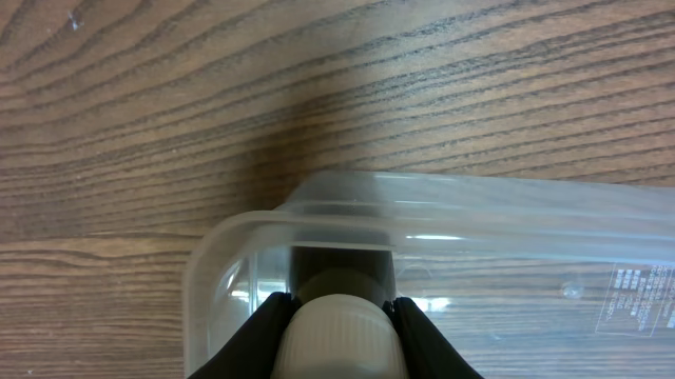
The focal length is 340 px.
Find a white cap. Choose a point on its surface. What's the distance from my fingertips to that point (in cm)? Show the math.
Where the fingertips would meet: at (335, 311), depth ≈ 9.5 cm
White cap: at (341, 343), depth ≈ 6.8 cm
Ahead = object depth − fingertip depth = 6.8 − 9.5 = -2.7 cm
Right of the fingertips ≈ 0.1 cm
Down from the fingertips ≈ -0.3 cm
Distance = √(ahead² + right² + down²) = √((-2.7)² + 0.1² + (-0.3)²) = 2.7 cm
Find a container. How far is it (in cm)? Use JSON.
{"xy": [535, 258], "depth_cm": 17.7}
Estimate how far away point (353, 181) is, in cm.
16.9
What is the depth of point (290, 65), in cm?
15.6
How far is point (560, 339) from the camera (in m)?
0.188
